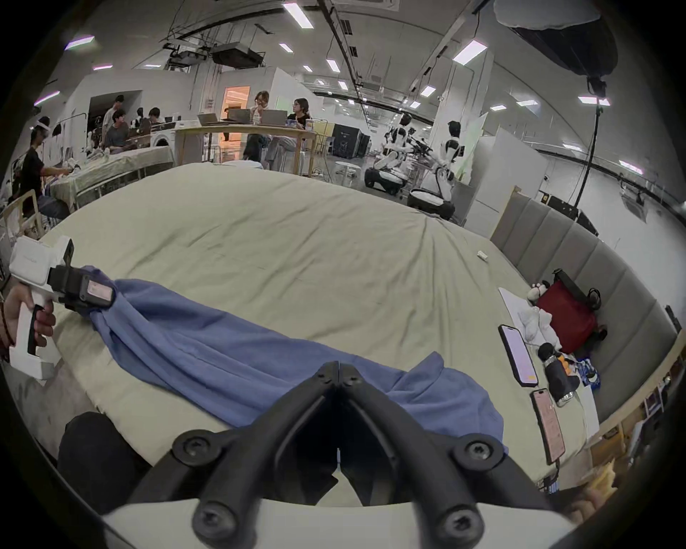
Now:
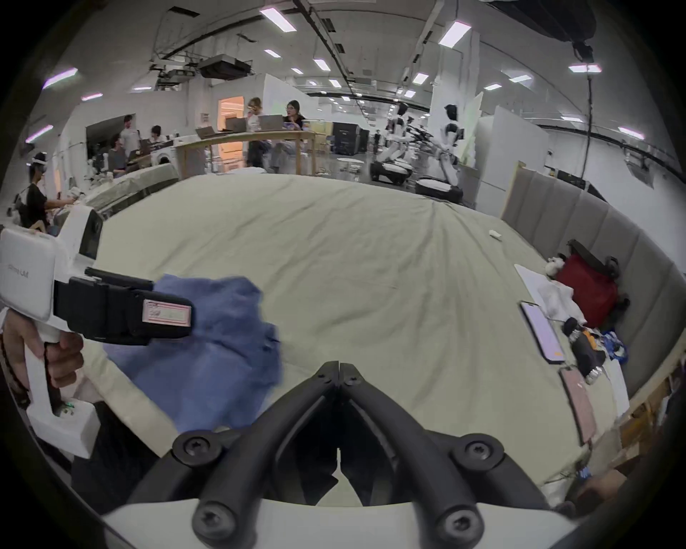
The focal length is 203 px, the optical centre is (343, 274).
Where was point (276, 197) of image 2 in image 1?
[271, 196]
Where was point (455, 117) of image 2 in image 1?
[457, 134]
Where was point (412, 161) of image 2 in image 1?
[408, 172]
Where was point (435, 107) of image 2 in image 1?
[438, 121]
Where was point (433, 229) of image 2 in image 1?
[423, 246]
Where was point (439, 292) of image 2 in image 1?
[424, 311]
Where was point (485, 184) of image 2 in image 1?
[478, 203]
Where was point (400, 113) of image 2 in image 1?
[402, 122]
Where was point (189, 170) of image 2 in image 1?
[186, 155]
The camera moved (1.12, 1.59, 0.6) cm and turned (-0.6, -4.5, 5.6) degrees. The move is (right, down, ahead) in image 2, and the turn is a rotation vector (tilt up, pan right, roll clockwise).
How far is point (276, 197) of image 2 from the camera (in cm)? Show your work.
In image 1: (271, 196)
Lens distortion: too large to triangulate
Estimated depth ≈ 66.7 cm
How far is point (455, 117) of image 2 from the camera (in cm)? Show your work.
In image 1: (457, 134)
Lens distortion: too large to triangulate
Estimated depth ≈ 196.2 cm
